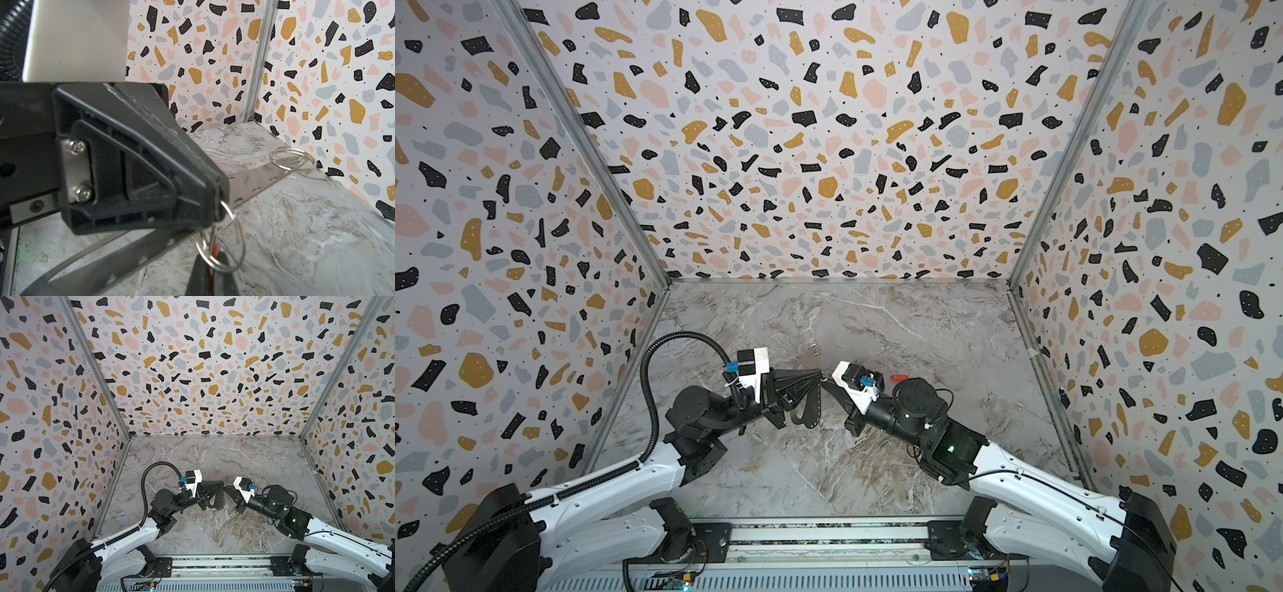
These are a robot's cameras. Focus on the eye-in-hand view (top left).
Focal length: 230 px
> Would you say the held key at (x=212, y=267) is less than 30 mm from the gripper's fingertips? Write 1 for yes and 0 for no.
1
